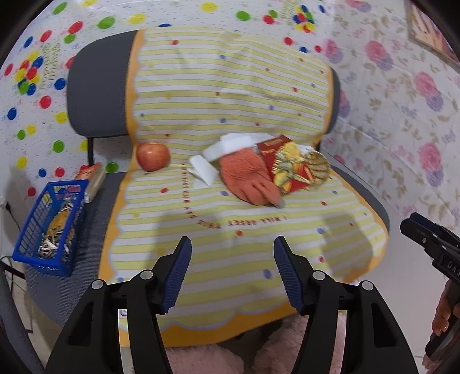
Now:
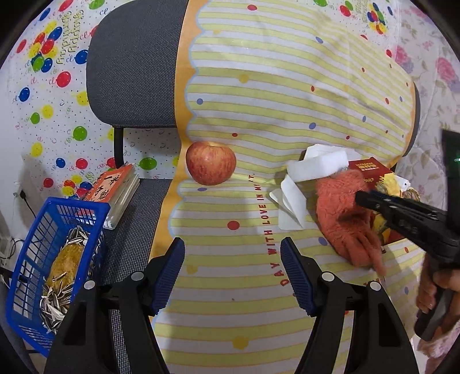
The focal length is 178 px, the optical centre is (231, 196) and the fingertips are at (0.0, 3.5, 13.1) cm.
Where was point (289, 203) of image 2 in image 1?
[199, 172]
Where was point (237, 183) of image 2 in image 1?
[171, 167]
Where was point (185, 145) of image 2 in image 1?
[135, 146]
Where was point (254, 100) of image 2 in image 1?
[176, 109]
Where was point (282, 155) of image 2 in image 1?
[201, 144]
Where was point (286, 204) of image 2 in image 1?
[197, 174]
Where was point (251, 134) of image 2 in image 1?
[178, 133]
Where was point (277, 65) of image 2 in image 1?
[189, 83]
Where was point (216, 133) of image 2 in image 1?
[154, 135]
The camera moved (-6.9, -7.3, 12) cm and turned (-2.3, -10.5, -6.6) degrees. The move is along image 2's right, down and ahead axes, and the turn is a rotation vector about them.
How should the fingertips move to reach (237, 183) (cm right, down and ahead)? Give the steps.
Match in image 1: (171, 167)
Lens distortion: too large to triangulate
Depth ≈ 29.7 cm
Right of the camera = (x - centre x) * depth / focal length = (237 - 231) * 29.7 / 178 = 1.0 cm
Down from the camera = (y - centre y) * depth / focal length = (183 - 196) * 29.7 / 178 = -2.2 cm
From the fingertips = (right, down, depth) - fingertips = (1.0, -2.2, 29.7) - (0.0, 3.5, 13.1) = (1.0, -5.7, 16.6) cm
If I closed now, would that point be between the fingertips? no
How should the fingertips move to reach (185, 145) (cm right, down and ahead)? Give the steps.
Match in image 1: (135, 146)
Lens distortion: too large to triangulate
Depth ≈ 30.3 cm
Right of the camera ≈ -8.2 cm
Down from the camera ≈ -9.1 cm
From the fingertips = (right, down, depth) - fingertips = (-8.2, -9.1, 30.3) - (0.0, 3.5, 13.1) = (-8.2, -12.6, 17.2) cm
If I closed now, would that point be between the fingertips? no
